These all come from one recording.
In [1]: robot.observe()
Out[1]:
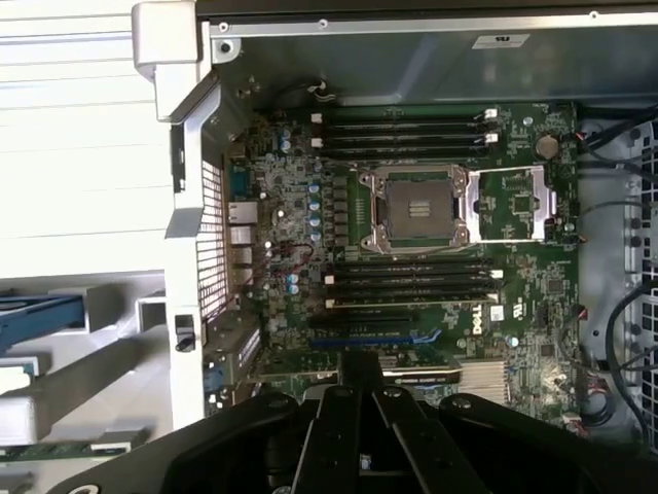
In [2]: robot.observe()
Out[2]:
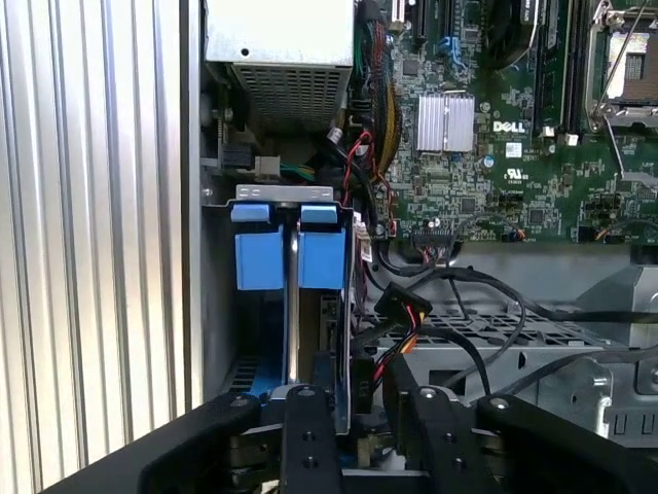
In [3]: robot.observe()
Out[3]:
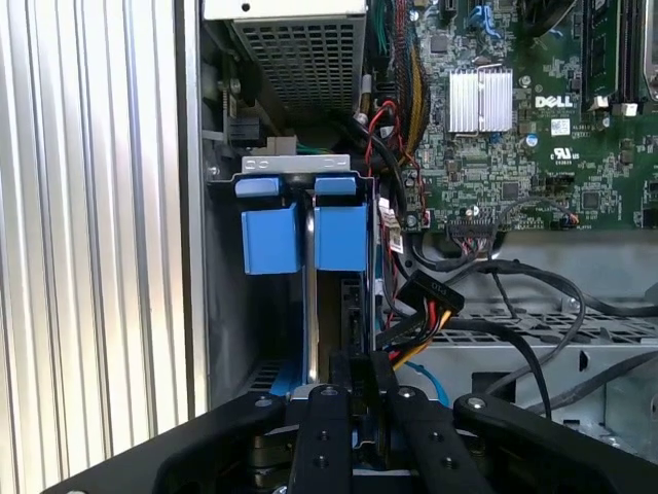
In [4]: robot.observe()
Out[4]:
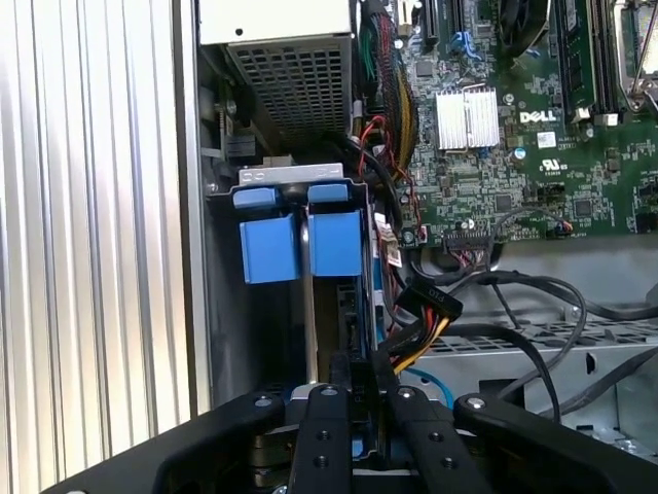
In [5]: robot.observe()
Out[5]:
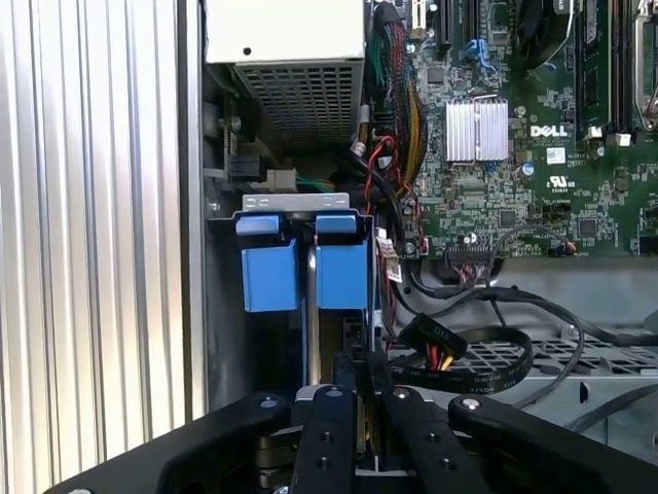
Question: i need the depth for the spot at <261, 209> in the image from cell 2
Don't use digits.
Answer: Eighteen centimetres.

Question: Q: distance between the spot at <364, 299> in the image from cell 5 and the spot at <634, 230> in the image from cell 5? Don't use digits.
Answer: Twenty-five centimetres.

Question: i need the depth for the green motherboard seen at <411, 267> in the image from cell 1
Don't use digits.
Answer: Thirty-five centimetres.

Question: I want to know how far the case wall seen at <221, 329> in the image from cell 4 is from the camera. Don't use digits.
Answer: Nineteen centimetres.

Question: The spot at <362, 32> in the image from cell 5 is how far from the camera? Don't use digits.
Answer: Sixteen centimetres.

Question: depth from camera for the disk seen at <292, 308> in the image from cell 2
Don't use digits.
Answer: Twenty centimetres.

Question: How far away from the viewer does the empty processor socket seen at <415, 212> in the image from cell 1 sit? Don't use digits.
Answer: Thirty-five centimetres.

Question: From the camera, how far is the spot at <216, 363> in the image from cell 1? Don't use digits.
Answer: Twenty-five centimetres.

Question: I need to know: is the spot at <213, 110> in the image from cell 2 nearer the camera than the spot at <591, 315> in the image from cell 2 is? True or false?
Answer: True.

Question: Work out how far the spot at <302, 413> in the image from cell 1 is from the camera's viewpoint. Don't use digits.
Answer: Eleven centimetres.

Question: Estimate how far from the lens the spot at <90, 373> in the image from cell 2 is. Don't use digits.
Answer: Thirty-six centimetres.

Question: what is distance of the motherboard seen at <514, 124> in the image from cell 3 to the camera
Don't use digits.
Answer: Twenty-nine centimetres.

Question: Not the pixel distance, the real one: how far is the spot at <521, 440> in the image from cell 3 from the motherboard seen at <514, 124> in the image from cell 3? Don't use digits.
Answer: Twenty-six centimetres.

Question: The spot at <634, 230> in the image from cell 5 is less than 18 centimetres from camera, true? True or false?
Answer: False.

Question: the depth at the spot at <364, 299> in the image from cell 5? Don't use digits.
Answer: Seventeen centimetres.

